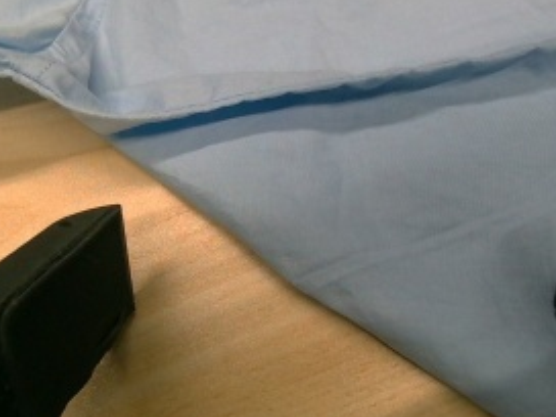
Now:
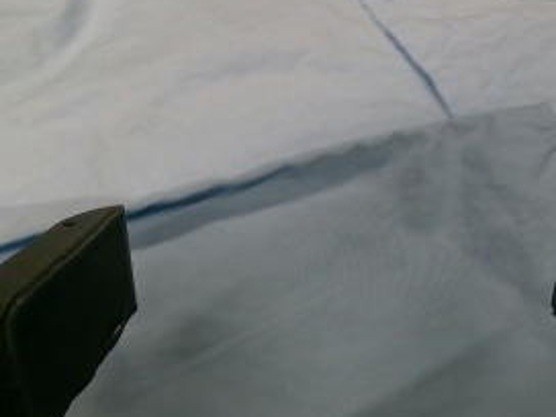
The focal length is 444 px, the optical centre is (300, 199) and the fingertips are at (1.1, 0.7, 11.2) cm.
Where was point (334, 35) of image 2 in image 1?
out of view
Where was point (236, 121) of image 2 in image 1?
[457, 14]
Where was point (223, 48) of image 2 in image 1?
out of view
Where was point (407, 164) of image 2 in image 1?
out of view
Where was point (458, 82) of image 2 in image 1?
out of view
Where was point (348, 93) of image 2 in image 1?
out of view
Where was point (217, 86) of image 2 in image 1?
out of view
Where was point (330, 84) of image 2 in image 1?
out of view
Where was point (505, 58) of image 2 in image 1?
out of view
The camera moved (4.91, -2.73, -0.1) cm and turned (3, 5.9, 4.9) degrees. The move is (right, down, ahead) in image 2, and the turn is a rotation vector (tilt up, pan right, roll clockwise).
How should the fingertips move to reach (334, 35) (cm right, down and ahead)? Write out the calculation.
Same point in image 1: out of view, so can't triangulate
Depth by eye ≈ 16.3 cm
Right of the camera = (x - centre x) × depth / focal length = (334 - 300) × 16.3 / 444 = 1.2 cm
Down from the camera = (y - centre y) × depth / focal length = (35 - 199) × 16.3 / 444 = -6.0 cm
Offset = (right, down, depth) - fingertips = (1.2, -6.0, 16.3) - (1.1, 0.7, 11.2) = (0.1, -6.7, 5.1) cm
Between the fingers? no
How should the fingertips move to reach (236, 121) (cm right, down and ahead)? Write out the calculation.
Same point in image 1: (457, 14)
Lens distortion: small
With the camera's turn undone = (457, 14) rotated by (-3, -5.9, -4.9) degrees = (390, 35)
Parallax in x = 390 - 236 = 154 px
Pixels from centre = 390 - 300 = 90 px
Depth = (focal length × move right - pixels from centre × move ahead) / parallax = (444 × 4.91 - 90 × (-0.1)) / 154 = (2180.04 - (-9)) / 154 = 2189.04 / 154 = 14.2 cm
Right of the camera = (x - centre x) × depth / focal length = (236 - 300) × 14.2 / 444 = -2.0 cm
Down from the camera = (y - centre y) × depth / focal length = (121 - 199) × 14.2 / 444 = -2.5 cm
Offset = (right, down, depth) - fingertips = (-2.0, -2.5, 14.2) - (1.1, 0.7, 11.2) = (-3.1, -3.2, 3.0) cm
Between the fingers? no
